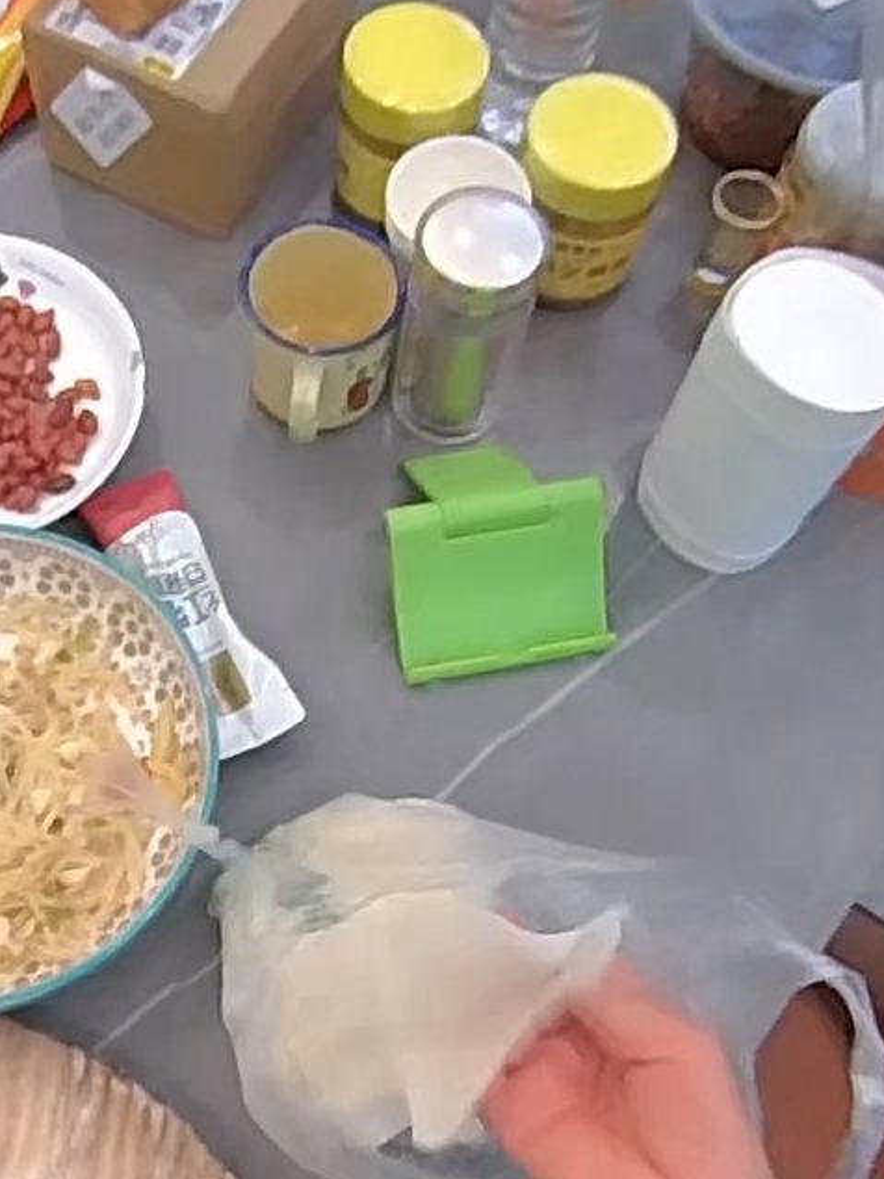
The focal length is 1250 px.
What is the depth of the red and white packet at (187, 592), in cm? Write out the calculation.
Endpoints: (121, 483), (270, 745)
Real size ≈ 14.0 cm
Size in pixels = sqrt((270 - 121)^2 + (745 - 483)^2) = 301 px
Depth = focal length * real size / size in pixels = 1250 * 14.0 / 301 = 58.1 cm
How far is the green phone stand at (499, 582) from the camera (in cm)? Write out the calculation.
Endpoints: (493, 447), (493, 675)
Real size ≈ 10.7 cm
Size in pixels = 675 - 447 = 228 px
Depth = focal length * real size / size in pixels = 1250 * 10.7 / 228 = 58.7 cm
